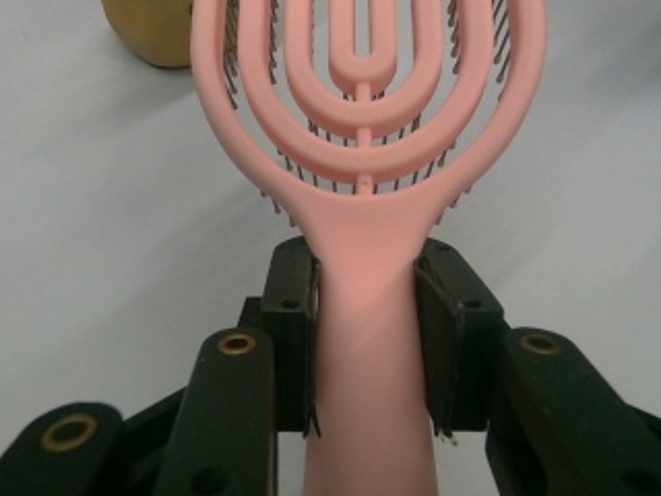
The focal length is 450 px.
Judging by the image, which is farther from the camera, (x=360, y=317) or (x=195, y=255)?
(x=195, y=255)

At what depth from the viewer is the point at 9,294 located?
0.537 feet

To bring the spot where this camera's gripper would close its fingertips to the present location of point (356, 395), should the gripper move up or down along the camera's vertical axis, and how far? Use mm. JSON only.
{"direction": "down", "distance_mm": 17}

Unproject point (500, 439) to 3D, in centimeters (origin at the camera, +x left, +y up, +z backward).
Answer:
(-2.6, -3.0, -7.0)

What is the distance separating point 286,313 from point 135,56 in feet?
0.72

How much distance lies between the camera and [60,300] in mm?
164

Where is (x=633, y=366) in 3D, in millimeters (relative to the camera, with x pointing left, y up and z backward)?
(-113, -45, -171)

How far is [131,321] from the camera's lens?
163mm

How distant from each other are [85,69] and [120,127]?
0.05m

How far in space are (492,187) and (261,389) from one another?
0.583 ft

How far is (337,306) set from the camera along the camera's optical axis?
0.08m

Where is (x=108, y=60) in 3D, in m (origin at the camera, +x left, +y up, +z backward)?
(0.116, 0.098, -0.229)

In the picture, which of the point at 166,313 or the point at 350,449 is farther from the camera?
the point at 166,313

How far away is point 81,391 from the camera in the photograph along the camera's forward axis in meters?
0.15

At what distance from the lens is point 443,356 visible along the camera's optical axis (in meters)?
0.07

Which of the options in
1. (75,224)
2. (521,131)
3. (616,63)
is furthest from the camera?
(616,63)

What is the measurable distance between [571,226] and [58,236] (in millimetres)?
217

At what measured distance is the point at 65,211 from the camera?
0.18 meters

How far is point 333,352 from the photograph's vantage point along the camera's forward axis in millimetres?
77

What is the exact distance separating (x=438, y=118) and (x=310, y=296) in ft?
0.13

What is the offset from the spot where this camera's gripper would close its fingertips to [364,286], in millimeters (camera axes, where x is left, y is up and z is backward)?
(0, 1, 36)

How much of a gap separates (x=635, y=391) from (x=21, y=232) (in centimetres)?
24.4

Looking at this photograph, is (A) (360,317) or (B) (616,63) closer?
(A) (360,317)

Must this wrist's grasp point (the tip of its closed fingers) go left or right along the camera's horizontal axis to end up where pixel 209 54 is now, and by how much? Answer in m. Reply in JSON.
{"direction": "left", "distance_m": 0.027}

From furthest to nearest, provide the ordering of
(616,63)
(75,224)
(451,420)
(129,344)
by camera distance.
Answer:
(616,63)
(75,224)
(129,344)
(451,420)

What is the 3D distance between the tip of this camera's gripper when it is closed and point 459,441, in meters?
0.08

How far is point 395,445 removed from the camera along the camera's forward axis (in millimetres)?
74
